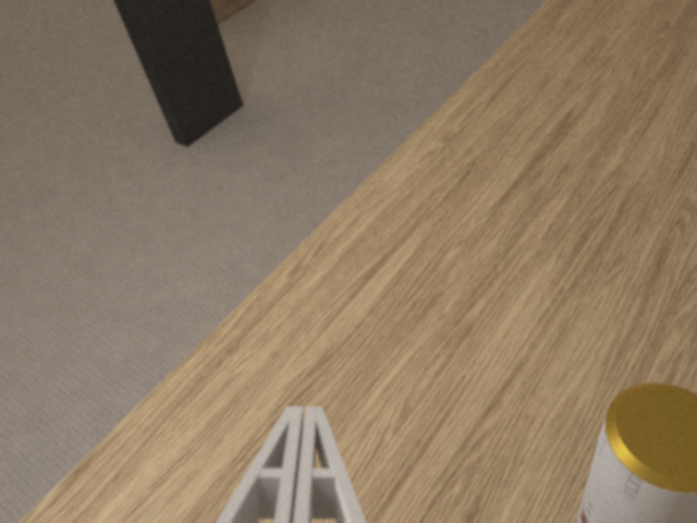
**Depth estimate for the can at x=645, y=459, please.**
253 millimetres

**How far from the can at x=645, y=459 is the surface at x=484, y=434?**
170 millimetres

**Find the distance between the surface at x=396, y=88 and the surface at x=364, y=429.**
2006 millimetres

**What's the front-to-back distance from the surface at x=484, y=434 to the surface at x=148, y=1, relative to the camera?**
1476 millimetres

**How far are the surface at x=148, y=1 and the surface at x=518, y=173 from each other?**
1690 millimetres

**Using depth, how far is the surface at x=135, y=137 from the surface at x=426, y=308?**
2106 millimetres

